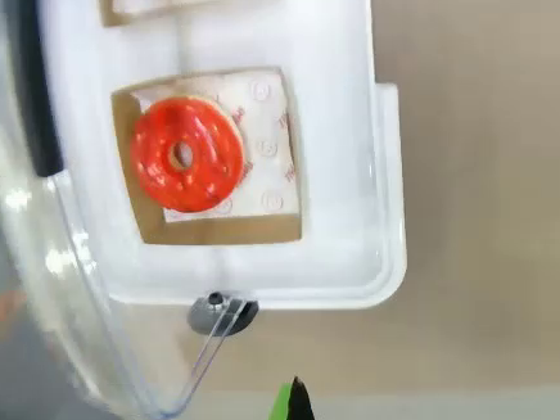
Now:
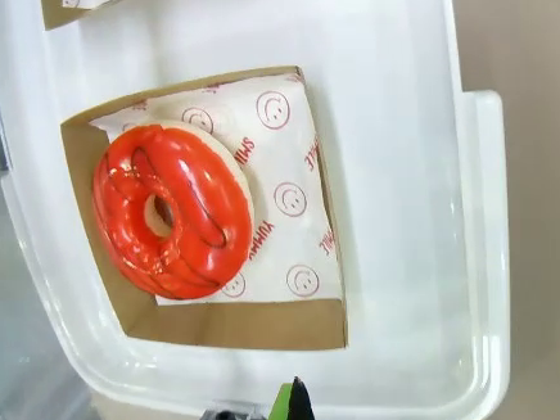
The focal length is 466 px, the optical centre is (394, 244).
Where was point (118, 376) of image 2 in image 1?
[127, 283]
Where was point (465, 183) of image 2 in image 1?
[374, 138]
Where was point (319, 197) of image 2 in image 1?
[286, 145]
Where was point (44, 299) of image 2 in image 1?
[73, 223]
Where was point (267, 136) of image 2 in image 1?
[254, 106]
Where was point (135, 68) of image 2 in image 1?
[164, 59]
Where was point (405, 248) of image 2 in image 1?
[338, 179]
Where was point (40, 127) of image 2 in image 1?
[80, 94]
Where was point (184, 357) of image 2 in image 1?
[182, 262]
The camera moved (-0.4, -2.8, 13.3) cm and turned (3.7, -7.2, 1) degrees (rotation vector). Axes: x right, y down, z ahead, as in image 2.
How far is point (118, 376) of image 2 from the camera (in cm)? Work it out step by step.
In image 1: (127, 283)
Lens distortion: too large to triangulate
Estimated depth: about 28.8 cm
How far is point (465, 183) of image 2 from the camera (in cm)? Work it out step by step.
In image 1: (374, 138)
Lens distortion: small
Corrected for the turn = (374, 138) rotated by (-3.7, 7.2, -1) degrees = (431, 169)
Parallax in x = 431 - 465 = -34 px
Pixels from centre = 431 - 394 = 37 px
Depth = (focal length * move right - pixels from centre * move ahead) / parallax = (466 * (-0.4) - 37 * 13.3) / (-34) = (-186.4 - 492.1) / (-34) = -678.5 / (-34) = 20.0 cm
